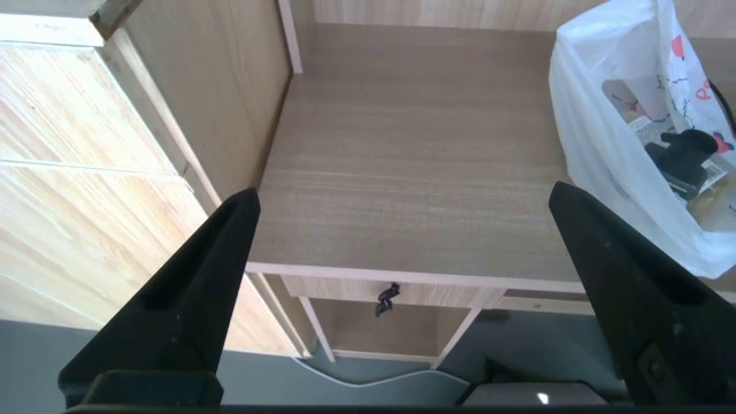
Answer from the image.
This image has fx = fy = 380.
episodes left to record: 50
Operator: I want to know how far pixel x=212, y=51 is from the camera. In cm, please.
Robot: It's roughly 35.1 cm from the lens.
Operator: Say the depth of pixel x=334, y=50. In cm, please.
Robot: Its depth is about 62.3 cm.
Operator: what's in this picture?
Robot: A wood-grain desk or shelf surface seen between two black gripper fingers, with a white plastic bag of items on the right and a small drawer-like front with a dark knob below.
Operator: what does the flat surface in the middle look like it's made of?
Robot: Wood or wood-look laminate
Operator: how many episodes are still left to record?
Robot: There are 50 episodes left to record.
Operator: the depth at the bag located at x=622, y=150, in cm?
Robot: Roughly 38.7 cm from the viewpoint.
